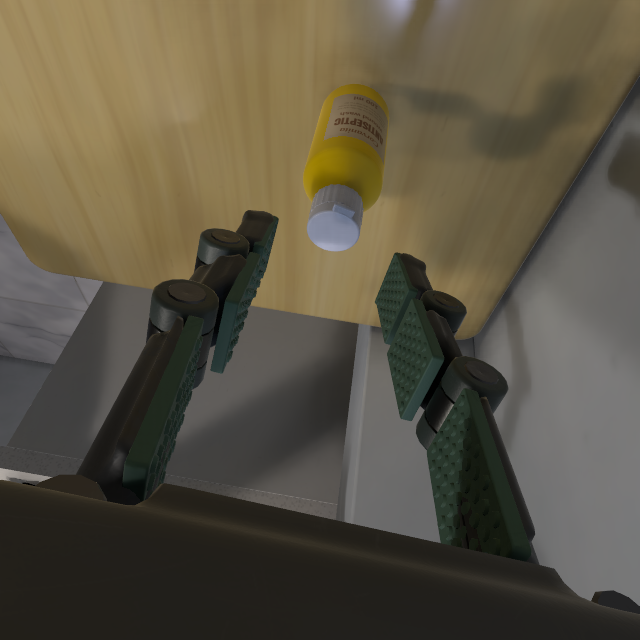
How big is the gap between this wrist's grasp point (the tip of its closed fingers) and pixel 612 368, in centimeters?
16.3

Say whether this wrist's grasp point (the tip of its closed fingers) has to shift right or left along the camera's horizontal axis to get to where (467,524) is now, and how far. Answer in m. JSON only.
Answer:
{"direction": "right", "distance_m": 0.026}

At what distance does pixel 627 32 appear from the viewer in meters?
0.23

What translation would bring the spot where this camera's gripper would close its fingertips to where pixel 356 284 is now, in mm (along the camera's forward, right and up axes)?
(233, 29, 18)

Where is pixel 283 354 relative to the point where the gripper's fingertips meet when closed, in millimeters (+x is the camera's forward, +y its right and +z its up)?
(625, -67, -74)

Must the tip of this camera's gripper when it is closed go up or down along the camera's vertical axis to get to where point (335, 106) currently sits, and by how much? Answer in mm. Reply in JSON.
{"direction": "up", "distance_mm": 104}

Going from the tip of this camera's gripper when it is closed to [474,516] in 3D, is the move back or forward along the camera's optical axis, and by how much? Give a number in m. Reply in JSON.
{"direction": "back", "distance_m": 0.081}

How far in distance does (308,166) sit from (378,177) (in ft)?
0.12

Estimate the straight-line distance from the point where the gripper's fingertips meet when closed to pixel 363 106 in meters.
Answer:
0.13

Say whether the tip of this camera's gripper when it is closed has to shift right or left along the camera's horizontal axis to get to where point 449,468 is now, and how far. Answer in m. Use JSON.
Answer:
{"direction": "right", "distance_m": 0.027}

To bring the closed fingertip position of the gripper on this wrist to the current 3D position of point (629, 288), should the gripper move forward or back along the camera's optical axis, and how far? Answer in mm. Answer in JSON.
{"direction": "forward", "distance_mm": 59}

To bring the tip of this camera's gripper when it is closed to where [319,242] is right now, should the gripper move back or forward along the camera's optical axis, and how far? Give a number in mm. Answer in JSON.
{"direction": "forward", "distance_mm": 53}

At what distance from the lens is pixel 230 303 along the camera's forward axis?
0.380ft

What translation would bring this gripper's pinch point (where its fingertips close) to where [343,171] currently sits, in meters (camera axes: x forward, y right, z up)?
(0.052, 0.008, 0.059)

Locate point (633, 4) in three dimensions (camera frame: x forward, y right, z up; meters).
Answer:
(0.219, 0.150, 0.151)

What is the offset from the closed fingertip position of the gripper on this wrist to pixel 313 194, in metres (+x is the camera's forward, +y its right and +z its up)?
(0.062, -0.006, 0.050)

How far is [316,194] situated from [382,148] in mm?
50

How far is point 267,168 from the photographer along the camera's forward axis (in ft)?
1.05

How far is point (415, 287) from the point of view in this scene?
0.520ft

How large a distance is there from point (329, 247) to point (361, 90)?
103 millimetres
